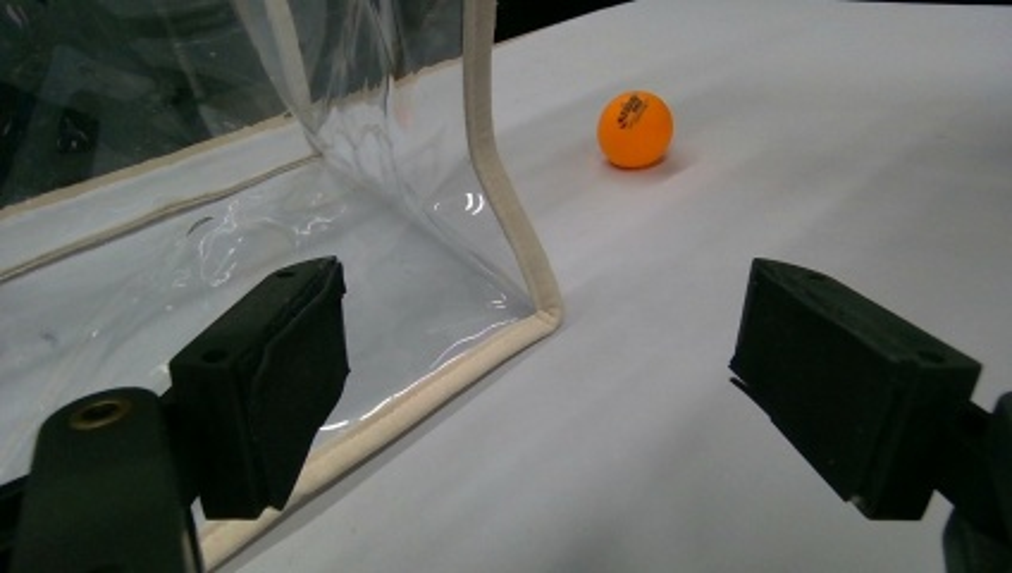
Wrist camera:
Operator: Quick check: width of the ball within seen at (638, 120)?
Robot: It's about 4.0 cm across.
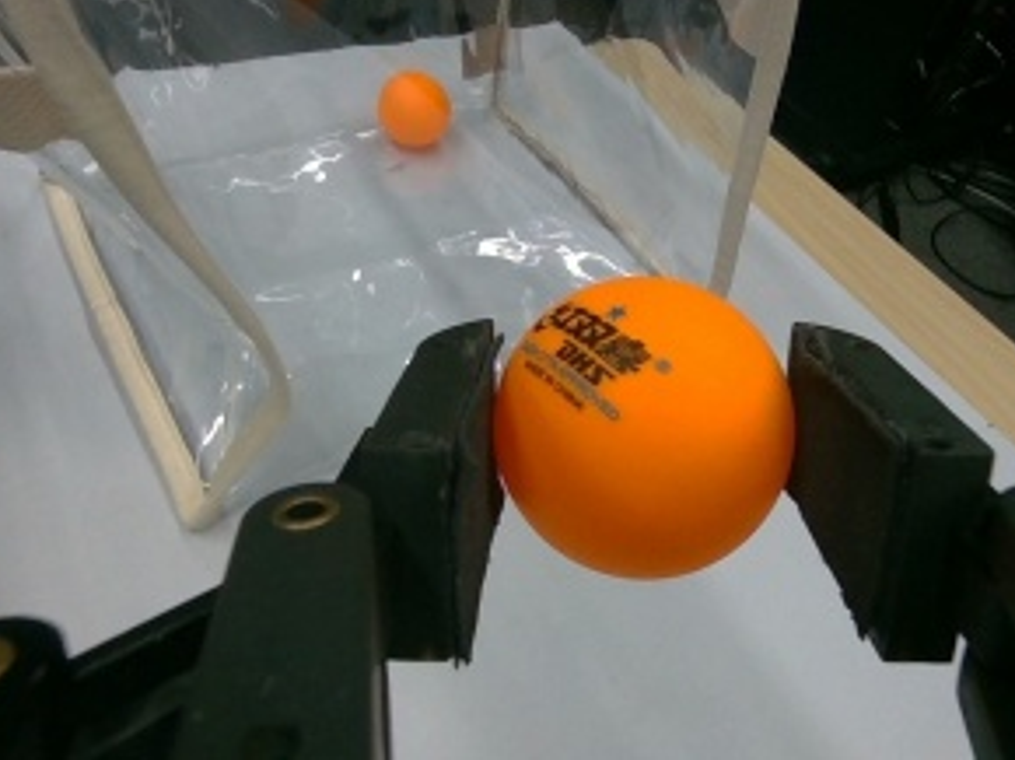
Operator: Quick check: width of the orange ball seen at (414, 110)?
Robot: It's about 3.7 cm across.
